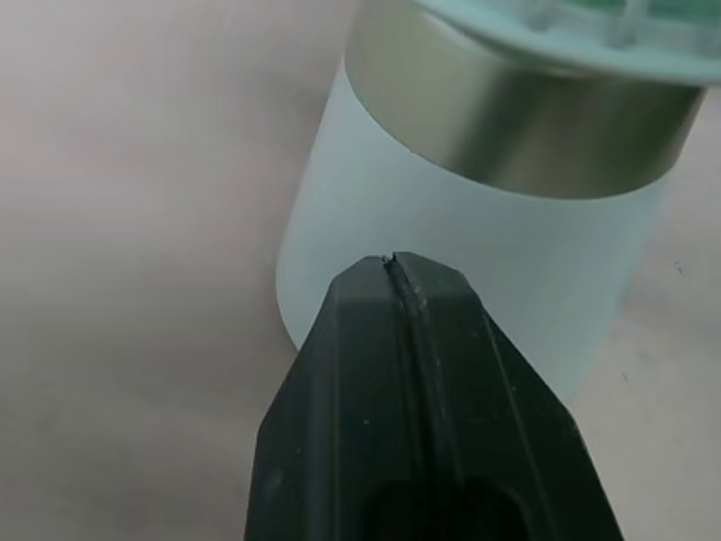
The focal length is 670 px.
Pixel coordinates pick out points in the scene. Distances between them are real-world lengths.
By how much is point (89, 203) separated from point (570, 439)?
0.133m

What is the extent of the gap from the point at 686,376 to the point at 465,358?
12.4 centimetres

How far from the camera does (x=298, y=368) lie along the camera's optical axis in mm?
71

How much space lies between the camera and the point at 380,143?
11.2cm

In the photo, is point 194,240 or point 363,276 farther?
point 194,240

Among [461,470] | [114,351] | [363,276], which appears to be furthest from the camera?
[114,351]

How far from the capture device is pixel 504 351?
70 millimetres

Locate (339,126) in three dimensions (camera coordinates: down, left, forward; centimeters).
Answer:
(-2.6, 0.4, 12.0)

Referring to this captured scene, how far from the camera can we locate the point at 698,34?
6.7 cm

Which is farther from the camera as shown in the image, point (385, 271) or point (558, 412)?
point (385, 271)

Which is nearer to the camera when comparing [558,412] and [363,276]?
[558,412]

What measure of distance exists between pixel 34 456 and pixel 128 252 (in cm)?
4.9

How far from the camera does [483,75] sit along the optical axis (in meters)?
0.094

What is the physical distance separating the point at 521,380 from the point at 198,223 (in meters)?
0.112

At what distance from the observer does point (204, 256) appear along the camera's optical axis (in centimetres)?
15.6

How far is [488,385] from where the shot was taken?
2.53 inches

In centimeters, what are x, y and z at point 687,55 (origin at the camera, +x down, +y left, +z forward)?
(-2.3, -3.5, 6.9)

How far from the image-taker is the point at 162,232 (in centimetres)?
15.8

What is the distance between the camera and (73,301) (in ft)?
0.472

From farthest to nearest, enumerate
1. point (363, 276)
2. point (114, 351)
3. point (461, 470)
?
point (114, 351)
point (363, 276)
point (461, 470)

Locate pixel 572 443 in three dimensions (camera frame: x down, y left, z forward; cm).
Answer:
(1.6, -2.0, 6.3)

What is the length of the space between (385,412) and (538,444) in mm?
14
